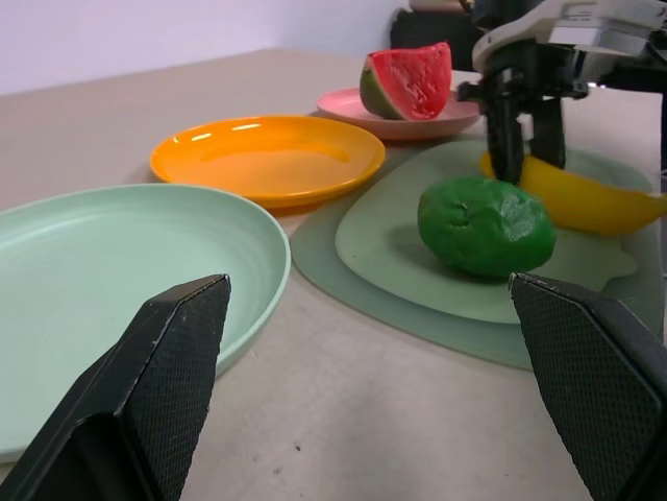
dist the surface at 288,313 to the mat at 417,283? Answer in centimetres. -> 7.0
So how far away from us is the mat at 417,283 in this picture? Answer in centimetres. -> 21.9
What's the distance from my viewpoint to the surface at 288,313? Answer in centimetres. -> 20.2
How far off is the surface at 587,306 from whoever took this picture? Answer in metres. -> 0.073
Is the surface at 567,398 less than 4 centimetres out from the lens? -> no
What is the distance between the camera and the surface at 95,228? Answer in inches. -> 10.1
